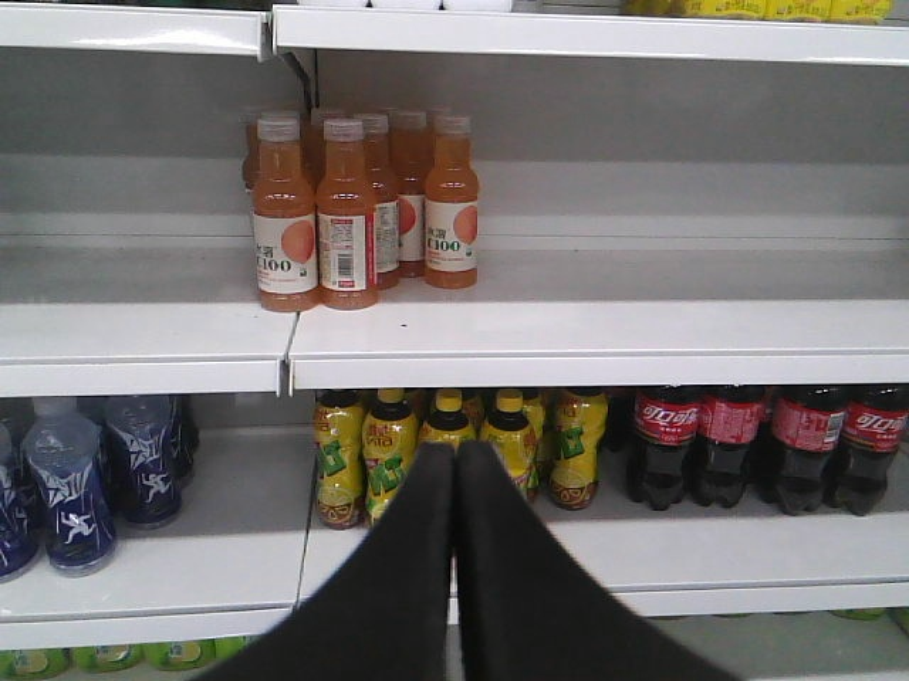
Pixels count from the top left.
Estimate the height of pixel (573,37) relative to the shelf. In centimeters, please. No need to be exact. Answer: 29
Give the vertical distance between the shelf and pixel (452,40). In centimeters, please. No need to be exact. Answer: 28
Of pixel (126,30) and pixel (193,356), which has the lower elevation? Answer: pixel (193,356)
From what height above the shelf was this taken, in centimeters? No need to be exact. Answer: 31
